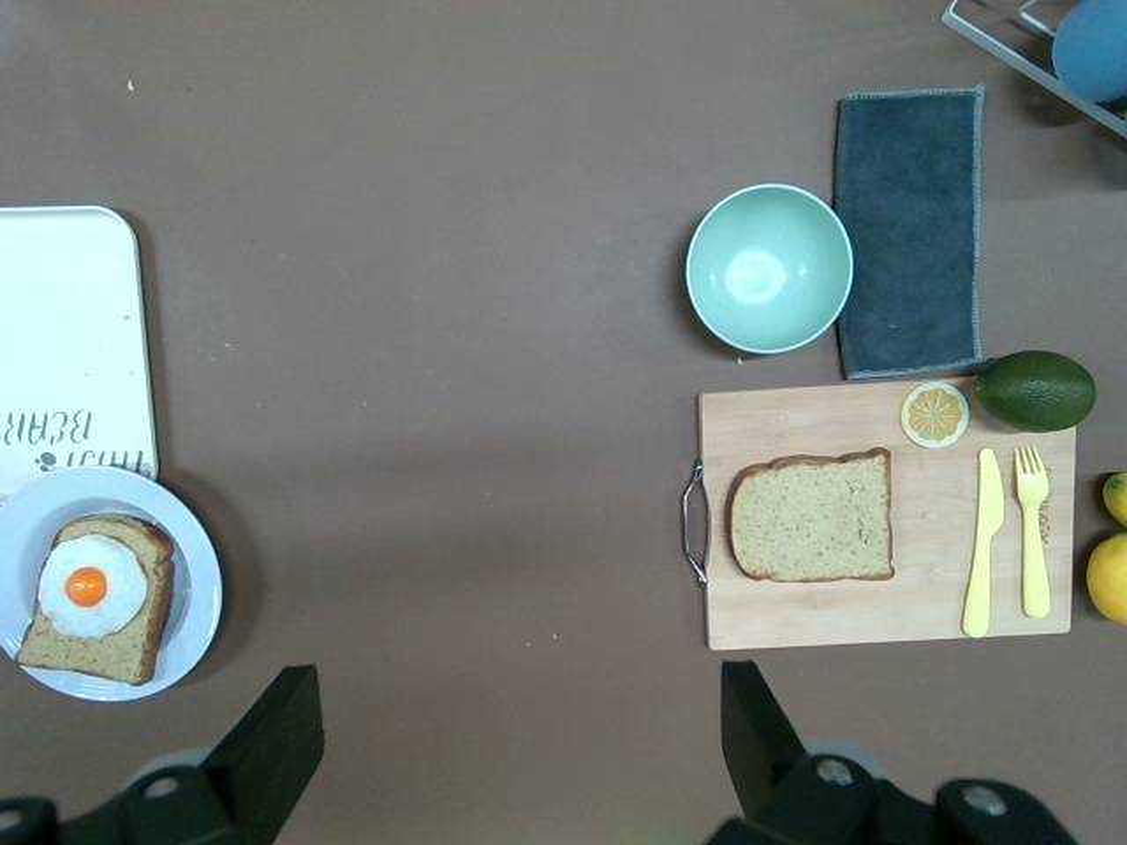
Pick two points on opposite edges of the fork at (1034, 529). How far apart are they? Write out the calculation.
True span ≈ 15.6 cm
Edge pixels: (1029, 445), (1040, 616)
Apparent span = √((1040 − 1029)² + (616 − 445)²) = 171 px
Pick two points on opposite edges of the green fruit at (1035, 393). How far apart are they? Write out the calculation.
True span ≈ 6.4 cm
Edge pixels: (1035, 351), (1035, 430)
Apparent span = 430 − 351 = 79 px
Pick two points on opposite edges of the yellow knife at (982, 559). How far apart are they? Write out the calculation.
True span ≈ 16.9 cm
Edge pixels: (975, 637), (994, 453)
Apparent span = √((994 − 975)² + (637 − 453)²) = 185 px
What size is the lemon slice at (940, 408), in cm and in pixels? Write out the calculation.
True span ≈ 5.7 cm
Edge pixels: (911, 439), (958, 391)
Apparent span = √((958 − 911)² + (439 − 391)²) = 67 px
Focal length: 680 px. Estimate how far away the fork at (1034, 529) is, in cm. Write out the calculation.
Distance from the camera = focal length × true span ÷ apparent span = 680 × 15.6 ÷ 171 = 62.0 cm
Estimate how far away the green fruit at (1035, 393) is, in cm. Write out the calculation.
Distance from the camera = focal length × true span ÷ apparent span = 680 × 6.4 ÷ 79 = 55.1 cm
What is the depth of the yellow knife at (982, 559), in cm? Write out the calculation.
Distance from the camera = focal length × true span ÷ apparent span = 680 × 16.9 ÷ 185 = 62.1 cm
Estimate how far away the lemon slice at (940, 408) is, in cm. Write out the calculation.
Distance from the camera = focal length × true span ÷ apparent span = 680 × 5.7 ÷ 67 = 57.9 cm
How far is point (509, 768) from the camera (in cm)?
65.1
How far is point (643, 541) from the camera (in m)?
0.623
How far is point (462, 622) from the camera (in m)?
0.635
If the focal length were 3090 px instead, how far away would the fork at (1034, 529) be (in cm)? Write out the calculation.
Distance from the camera = focal length × true span ÷ apparent span = 3090 × 15.6 ÷ 171 = 281.9 cm
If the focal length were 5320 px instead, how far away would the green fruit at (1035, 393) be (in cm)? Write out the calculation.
Distance from the camera = focal length × true span ÷ apparent span = 5320 × 6.4 ÷ 79 = 431.0 cm
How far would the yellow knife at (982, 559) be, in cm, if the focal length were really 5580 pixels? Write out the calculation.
Distance from the camera = focal length × true span ÷ apparent span = 5580 × 16.9 ÷ 185 = 509.7 cm
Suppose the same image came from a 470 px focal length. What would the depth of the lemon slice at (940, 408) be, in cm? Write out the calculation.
Distance from the camera = focal length × true span ÷ apparent span = 470 × 5.7 ÷ 67 = 40.0 cm
